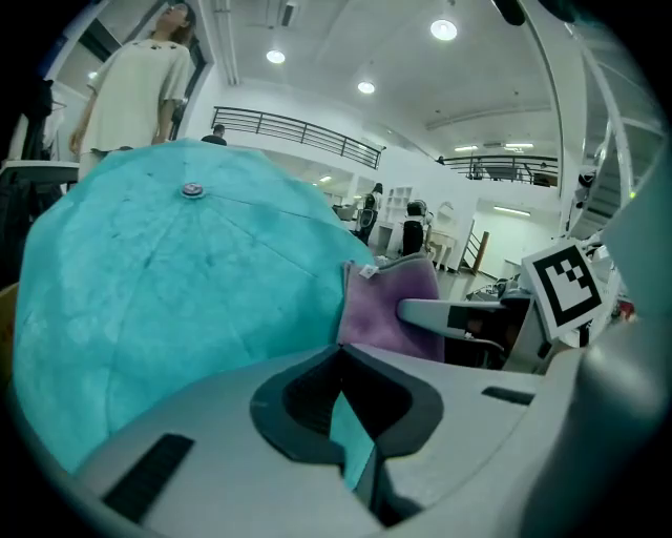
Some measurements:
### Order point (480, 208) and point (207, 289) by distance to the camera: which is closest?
point (207, 289)

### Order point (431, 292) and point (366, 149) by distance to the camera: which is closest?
point (431, 292)

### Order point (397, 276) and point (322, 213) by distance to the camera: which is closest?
point (397, 276)

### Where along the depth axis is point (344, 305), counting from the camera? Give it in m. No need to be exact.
0.17

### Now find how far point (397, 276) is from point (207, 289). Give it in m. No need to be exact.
0.19

